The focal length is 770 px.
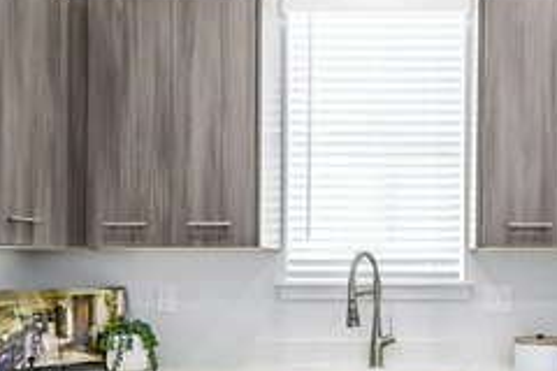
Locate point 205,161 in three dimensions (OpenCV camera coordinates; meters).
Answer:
(-0.25, -0.08, 2.88)

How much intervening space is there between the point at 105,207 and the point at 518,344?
1617 mm

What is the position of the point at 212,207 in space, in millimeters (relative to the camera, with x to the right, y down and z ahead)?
(-228, 86, 2863)

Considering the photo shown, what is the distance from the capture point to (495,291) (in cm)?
298

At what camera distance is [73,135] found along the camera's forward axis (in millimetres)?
2962

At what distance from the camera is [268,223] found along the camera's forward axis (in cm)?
305

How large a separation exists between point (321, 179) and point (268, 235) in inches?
12.7

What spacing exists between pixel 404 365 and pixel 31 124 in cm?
161

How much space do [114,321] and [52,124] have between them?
31.9 inches

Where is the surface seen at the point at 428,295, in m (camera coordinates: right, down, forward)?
(0.60, 0.44, 3.03)

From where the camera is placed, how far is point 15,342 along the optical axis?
2.91m

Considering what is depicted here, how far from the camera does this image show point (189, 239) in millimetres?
2870

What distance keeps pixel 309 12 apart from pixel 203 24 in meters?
0.47

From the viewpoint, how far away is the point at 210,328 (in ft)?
10.4

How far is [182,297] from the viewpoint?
3205 millimetres

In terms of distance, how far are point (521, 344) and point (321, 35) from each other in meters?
1.46

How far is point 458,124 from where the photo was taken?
3.06 meters

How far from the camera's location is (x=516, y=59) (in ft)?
8.86
